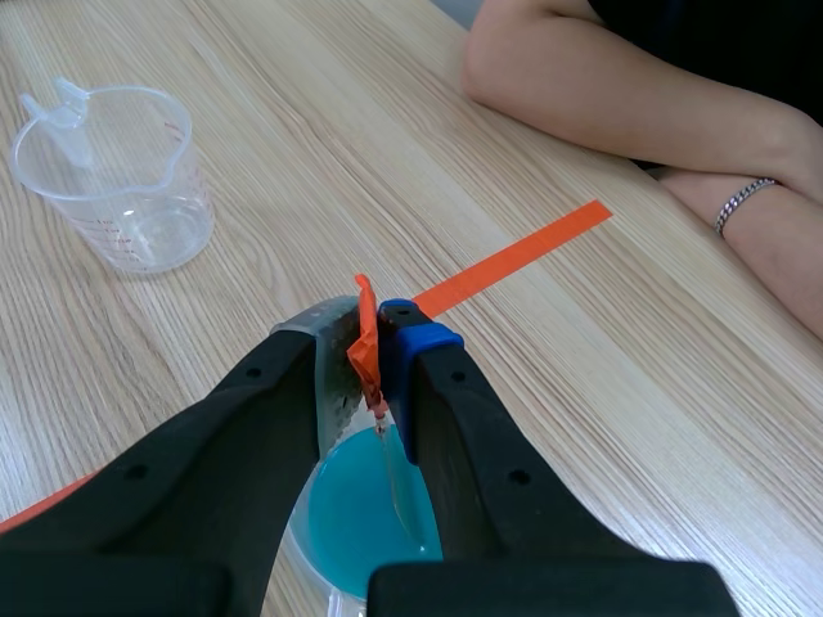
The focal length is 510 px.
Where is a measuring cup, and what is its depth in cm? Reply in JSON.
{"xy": [109, 157], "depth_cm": 32.3}
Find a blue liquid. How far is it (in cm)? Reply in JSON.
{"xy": [358, 536], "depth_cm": 24.2}
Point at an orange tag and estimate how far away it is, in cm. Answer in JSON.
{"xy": [364, 359], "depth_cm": 11.0}
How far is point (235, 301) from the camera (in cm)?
32.8
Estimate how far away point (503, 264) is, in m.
0.362
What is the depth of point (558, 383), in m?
0.314
